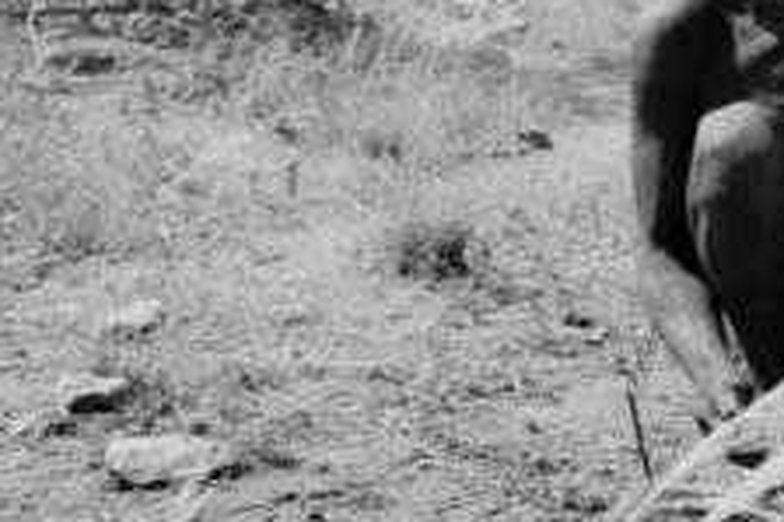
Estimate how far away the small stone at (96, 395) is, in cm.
420.3
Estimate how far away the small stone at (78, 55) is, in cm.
766.8
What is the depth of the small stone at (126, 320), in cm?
473.0
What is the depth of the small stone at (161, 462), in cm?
383.0
